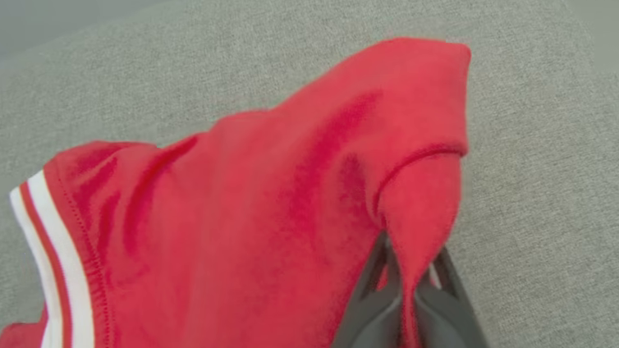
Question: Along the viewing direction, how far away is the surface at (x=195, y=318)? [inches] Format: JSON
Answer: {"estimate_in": 5.7}

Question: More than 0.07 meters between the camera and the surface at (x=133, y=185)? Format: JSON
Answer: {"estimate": true}

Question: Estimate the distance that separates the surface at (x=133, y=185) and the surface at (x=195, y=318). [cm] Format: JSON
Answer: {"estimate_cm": 6.0}

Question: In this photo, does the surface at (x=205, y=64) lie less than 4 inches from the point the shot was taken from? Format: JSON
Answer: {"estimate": false}

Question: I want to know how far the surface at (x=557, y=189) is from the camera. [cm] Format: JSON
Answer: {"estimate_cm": 17.4}

